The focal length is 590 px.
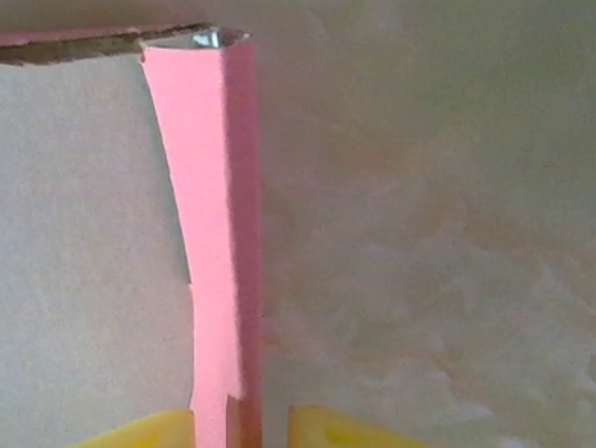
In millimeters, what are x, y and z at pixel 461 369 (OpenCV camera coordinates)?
(36, 32, 137)

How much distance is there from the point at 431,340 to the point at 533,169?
41 millimetres

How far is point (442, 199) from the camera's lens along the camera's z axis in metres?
0.12

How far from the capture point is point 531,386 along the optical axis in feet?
0.48

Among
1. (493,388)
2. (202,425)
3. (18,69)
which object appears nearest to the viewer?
(18,69)

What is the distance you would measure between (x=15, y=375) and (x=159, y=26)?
0.227 feet

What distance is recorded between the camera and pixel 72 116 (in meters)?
0.09

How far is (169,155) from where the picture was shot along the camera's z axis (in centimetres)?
9.9

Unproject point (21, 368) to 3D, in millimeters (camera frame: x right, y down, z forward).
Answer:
(-51, 27, 106)

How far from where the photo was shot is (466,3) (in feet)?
0.35

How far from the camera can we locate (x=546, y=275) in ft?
0.44

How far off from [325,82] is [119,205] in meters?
0.04

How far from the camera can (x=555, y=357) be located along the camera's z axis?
14.4 cm

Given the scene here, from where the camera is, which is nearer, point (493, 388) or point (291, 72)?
point (291, 72)

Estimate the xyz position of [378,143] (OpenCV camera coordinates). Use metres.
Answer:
(0.015, -0.015, 0.111)

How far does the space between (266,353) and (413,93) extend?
0.06 metres

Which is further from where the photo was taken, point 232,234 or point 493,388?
point 493,388

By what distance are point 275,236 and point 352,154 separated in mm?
21

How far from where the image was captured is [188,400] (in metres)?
0.12

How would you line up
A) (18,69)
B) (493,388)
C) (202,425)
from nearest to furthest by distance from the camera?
1. (18,69)
2. (202,425)
3. (493,388)

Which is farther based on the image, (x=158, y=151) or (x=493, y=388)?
(x=493, y=388)

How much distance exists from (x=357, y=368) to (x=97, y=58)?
81 millimetres

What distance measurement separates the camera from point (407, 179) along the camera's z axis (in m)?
0.12
